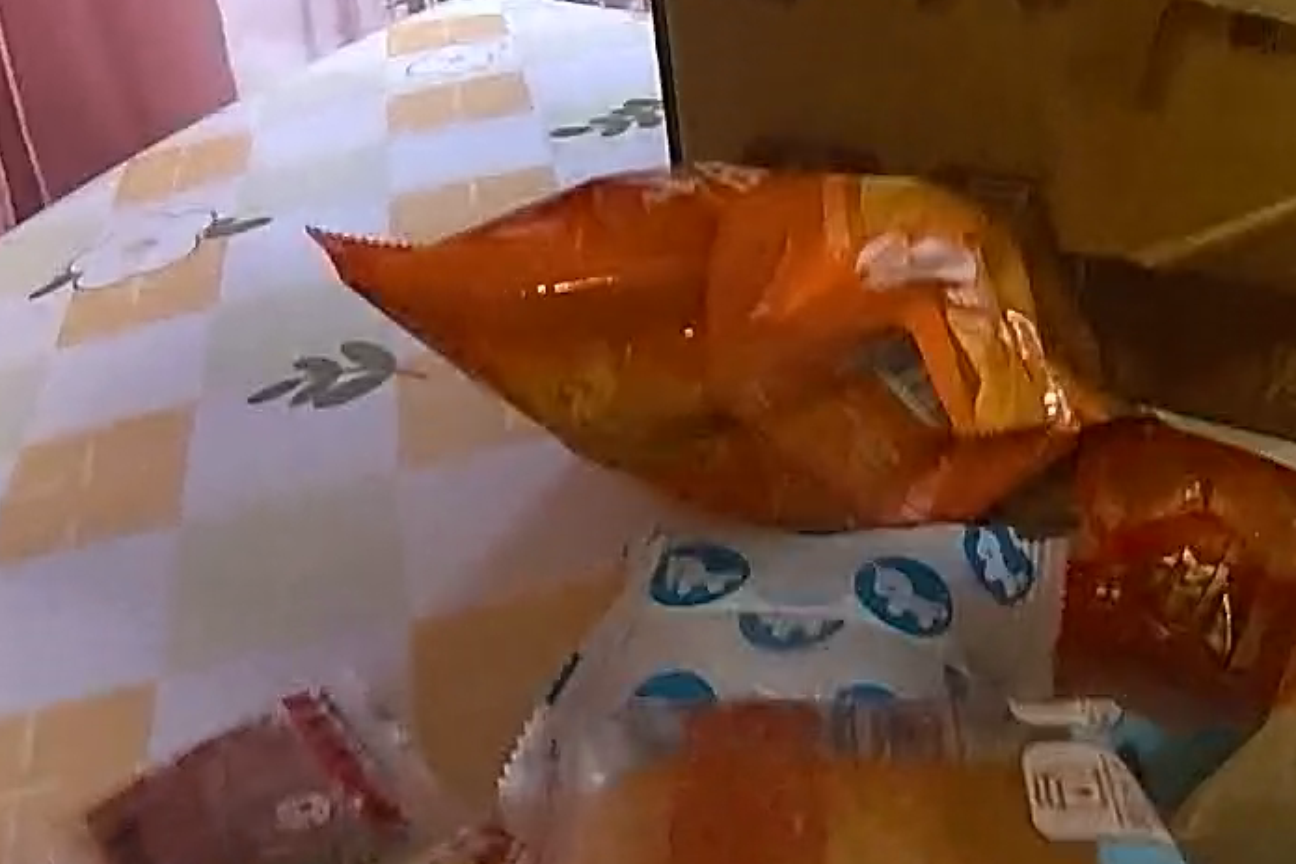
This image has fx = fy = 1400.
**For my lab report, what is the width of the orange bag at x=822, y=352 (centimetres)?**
The real width of the orange bag at x=822, y=352 is roughly 5.7 centimetres.

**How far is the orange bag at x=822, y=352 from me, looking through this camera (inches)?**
The distance between the lens and the orange bag at x=822, y=352 is 8.1 inches.

